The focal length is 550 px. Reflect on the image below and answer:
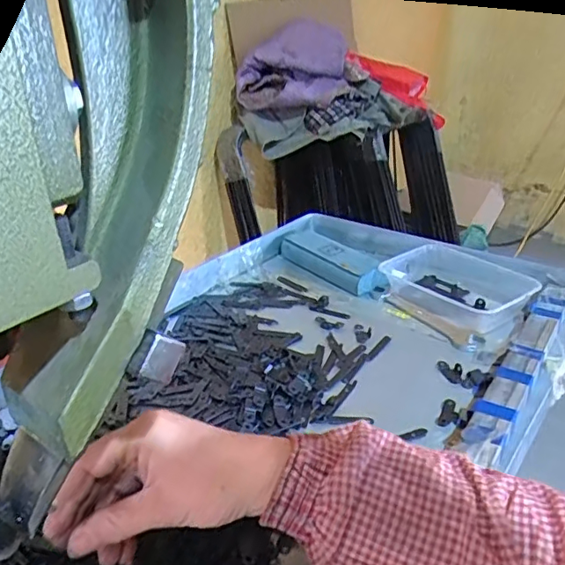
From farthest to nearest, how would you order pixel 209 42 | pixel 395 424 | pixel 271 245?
pixel 271 245
pixel 395 424
pixel 209 42

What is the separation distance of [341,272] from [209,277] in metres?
0.165

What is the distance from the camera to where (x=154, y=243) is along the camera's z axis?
232mm

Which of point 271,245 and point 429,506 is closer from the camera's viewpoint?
point 429,506

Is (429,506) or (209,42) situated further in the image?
(429,506)

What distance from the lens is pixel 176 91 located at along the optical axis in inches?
9.09

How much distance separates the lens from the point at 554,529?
11.83 inches

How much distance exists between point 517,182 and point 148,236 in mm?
2599

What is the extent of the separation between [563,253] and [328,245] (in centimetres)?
213.0

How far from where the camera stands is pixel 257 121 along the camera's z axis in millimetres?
1525

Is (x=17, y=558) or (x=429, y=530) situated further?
(x=17, y=558)

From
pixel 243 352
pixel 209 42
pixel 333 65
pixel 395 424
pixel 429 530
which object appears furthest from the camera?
pixel 333 65

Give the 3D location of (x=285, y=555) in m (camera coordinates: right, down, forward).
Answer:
(0.002, 0.182, 0.369)

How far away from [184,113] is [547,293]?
1.732ft

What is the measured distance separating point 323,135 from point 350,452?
1.270m

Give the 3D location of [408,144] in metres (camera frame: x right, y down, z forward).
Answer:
(0.382, -0.417, 1.677)

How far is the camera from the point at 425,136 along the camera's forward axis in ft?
5.268

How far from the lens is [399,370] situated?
1.787ft

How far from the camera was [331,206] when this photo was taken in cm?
173.5

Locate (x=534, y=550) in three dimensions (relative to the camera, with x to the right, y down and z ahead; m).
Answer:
(0.133, 0.141, 0.292)

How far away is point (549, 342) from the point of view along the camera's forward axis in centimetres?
56.2

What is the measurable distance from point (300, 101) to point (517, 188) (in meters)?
1.521

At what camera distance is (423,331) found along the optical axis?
0.608 meters
